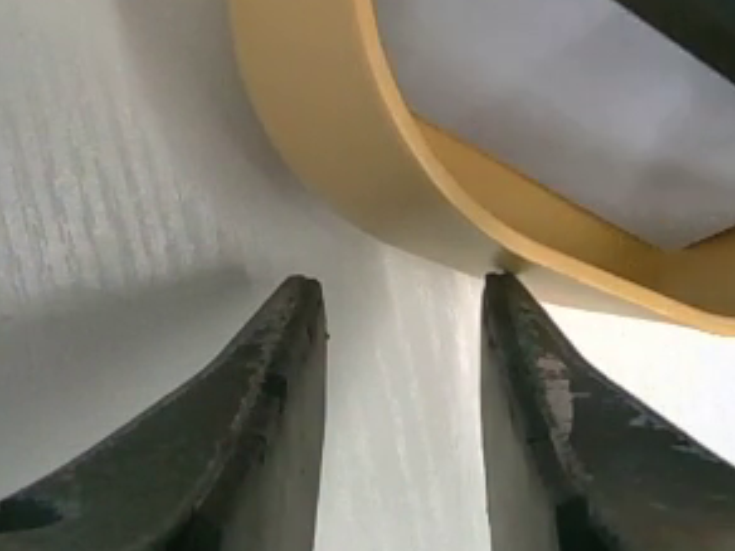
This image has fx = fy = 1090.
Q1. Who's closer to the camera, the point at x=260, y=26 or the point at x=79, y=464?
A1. the point at x=79, y=464

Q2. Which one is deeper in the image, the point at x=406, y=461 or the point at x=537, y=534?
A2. the point at x=406, y=461

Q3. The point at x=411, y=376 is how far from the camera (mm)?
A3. 171 millimetres

